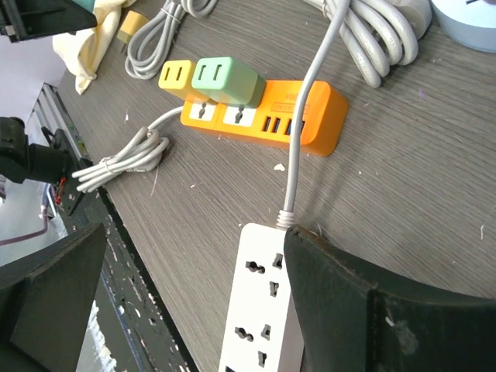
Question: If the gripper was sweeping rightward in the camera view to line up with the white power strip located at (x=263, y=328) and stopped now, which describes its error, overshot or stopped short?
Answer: Stopped short

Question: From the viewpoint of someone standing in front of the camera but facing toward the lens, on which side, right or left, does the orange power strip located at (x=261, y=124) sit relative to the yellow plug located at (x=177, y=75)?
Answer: Left

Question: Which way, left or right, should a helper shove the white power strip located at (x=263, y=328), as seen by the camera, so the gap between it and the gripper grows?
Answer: Right

